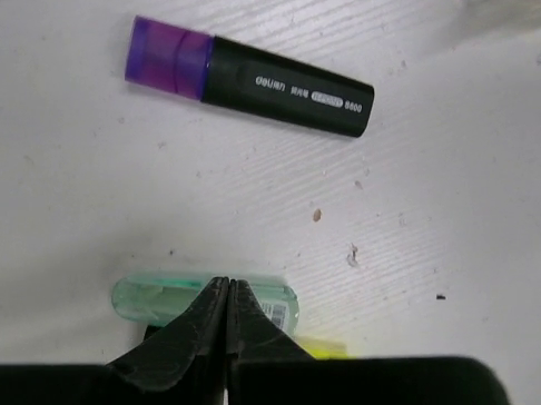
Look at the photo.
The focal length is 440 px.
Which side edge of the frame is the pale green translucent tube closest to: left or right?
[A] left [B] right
A
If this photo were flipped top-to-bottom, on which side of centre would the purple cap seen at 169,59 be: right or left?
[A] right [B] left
B
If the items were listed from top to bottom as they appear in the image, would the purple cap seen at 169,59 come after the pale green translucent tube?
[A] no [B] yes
A
